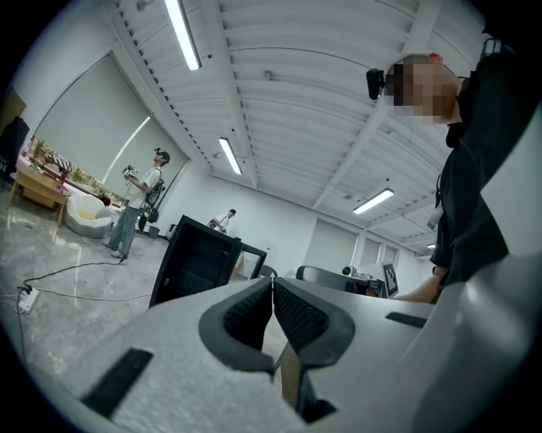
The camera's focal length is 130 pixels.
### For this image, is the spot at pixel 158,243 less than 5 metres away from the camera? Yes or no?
yes

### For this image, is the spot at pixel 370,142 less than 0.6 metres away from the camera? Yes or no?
no

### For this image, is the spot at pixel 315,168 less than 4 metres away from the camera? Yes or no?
yes

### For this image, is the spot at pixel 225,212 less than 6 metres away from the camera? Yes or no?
yes

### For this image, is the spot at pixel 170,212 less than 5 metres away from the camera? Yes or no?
yes

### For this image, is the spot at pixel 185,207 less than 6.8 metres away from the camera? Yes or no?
yes

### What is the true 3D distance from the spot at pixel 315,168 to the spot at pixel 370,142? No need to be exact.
1.2 metres

